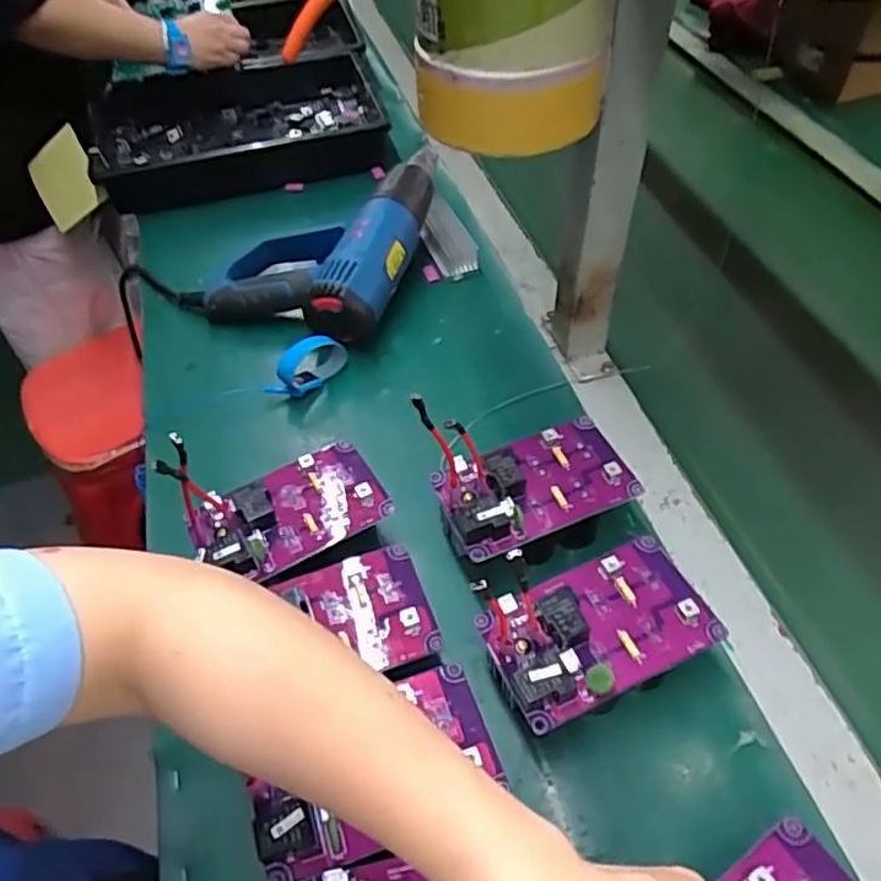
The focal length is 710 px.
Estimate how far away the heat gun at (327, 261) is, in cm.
77.7
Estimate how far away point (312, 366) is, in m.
0.660
